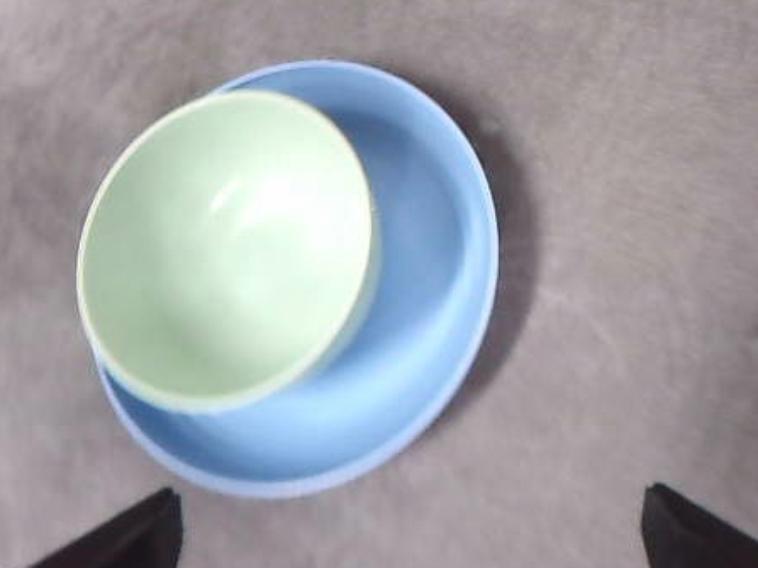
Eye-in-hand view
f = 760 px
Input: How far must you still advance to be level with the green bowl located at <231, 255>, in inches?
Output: 9.6 in.
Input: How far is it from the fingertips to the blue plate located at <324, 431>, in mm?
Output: 214 mm.
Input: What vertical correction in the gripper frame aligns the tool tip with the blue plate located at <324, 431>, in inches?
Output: 3.6 in down.
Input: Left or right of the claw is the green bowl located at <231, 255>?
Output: Left.
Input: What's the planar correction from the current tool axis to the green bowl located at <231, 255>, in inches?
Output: 3.4 in left and 1.0 in down.
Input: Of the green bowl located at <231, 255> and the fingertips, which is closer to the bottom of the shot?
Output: The fingertips.
